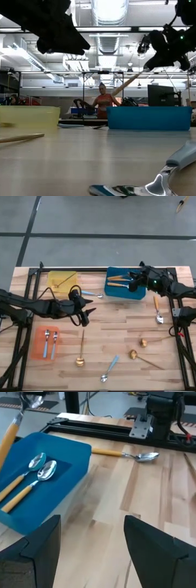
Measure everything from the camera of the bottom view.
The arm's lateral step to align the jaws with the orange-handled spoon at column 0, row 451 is 128 mm left.
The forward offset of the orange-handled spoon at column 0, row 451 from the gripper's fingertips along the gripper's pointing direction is 177 mm.
